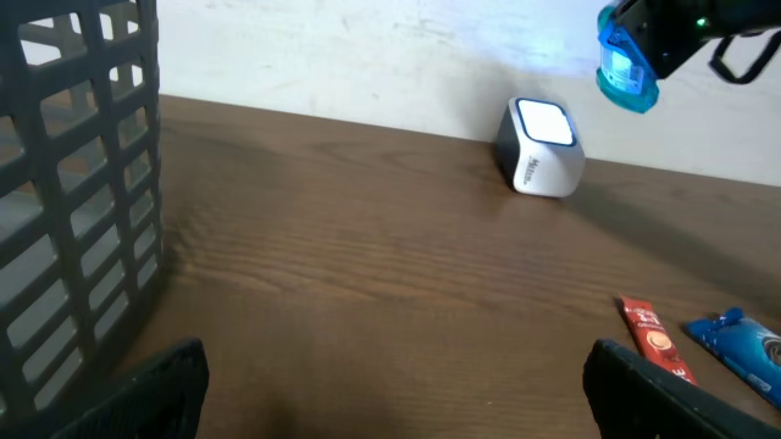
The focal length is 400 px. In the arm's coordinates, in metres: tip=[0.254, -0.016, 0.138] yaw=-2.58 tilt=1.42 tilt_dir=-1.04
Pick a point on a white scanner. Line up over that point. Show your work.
White scanner: at (542, 145)
Where the gripper would land: below the image
Error right in the image ~ 0.197 m
Error up in the image ~ 0.386 m
Image right, in the arm's axes = (cos(yaw), sin(yaw)) = (cos(-2.58), sin(-2.58)) = (-0.846, -0.533)
Image up, in the arm's axes = (-sin(yaw), cos(yaw)) = (0.533, -0.846)
Move = error right * image right + error up * image up = 0.197 * (-0.846, -0.533) + 0.386 * (0.533, -0.846) = (0.039, -0.432) m
Target = tip + move = (0.254, -0.016) + (0.039, -0.432) = (0.293, -0.448) m
Distance to move = sqrt(0.039**2 + (-0.432)**2) = 0.434 m
Already lined up (within 0.02 m)? 0.434 >= 0.02, so no
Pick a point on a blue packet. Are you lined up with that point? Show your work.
Blue packet: at (747, 351)
Where the gripper would land: below the image
Error right in the image ~ 0.305 m
Error up in the image ~ 0.136 m
Image right, in the arm's axes = (cos(yaw), sin(yaw)) = (cos(-2.58), sin(-2.58)) = (-0.846, -0.533)
Image up, in the arm's axes = (-sin(yaw), cos(yaw)) = (0.533, -0.846)
Move = error right * image right + error up * image up = 0.305 * (-0.846, -0.533) + 0.136 * (0.533, -0.846) = (-0.186, -0.278) m
Target = tip + move = (0.254, -0.016) + (-0.186, -0.278) = (0.068, -0.294) m
Distance to move = sqrt((-0.186)**2 + (-0.278)**2) = 0.334 m
Lined up (within 0.02 m)? 0.334 >= 0.02, so no
